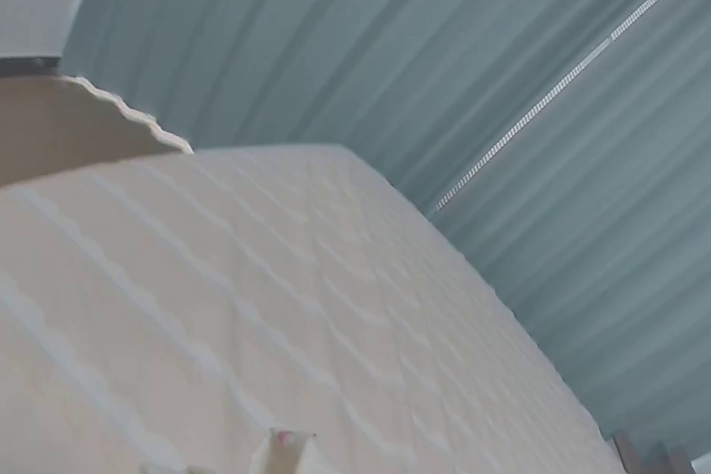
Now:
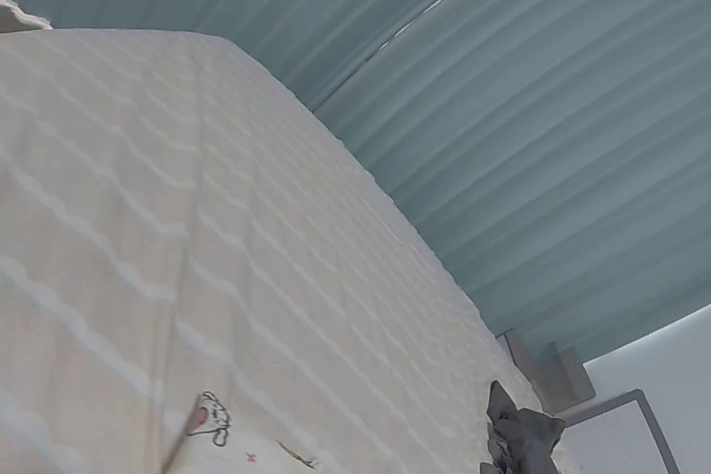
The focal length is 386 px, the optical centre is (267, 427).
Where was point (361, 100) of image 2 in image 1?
[472, 207]
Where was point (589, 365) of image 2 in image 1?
[697, 464]
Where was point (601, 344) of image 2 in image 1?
[708, 440]
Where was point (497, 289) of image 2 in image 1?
[607, 393]
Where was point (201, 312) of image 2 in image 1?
out of view
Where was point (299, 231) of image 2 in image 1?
[475, 401]
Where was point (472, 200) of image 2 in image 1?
[585, 305]
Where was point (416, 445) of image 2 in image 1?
out of view
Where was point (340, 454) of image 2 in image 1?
out of view
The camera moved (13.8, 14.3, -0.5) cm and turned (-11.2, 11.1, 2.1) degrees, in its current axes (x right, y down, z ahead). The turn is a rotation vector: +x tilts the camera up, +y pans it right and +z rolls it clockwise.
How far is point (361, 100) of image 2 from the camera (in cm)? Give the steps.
Same point in image 1: (472, 207)
Lens distortion: too large to triangulate
Depth ≈ 105.3 cm
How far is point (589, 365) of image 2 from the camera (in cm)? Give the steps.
Same point in image 1: (697, 464)
Lens distortion: too large to triangulate
Depth ≈ 156.9 cm
